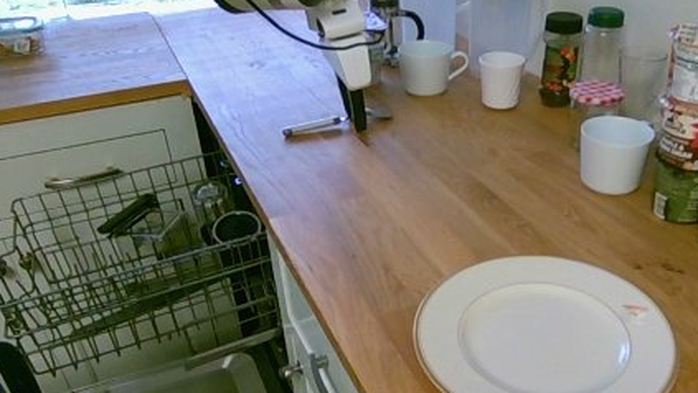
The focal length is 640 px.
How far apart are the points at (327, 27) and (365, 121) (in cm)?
17.8
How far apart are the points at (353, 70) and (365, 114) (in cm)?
11.0
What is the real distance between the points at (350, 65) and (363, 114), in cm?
11.6
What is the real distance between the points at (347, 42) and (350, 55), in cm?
1.9
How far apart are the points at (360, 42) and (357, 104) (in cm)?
11.8
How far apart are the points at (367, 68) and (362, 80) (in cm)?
1.9
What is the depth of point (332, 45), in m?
0.942
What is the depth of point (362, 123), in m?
1.062
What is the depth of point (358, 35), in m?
0.952
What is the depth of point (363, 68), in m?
0.959
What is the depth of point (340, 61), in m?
0.945
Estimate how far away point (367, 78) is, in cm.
96.7
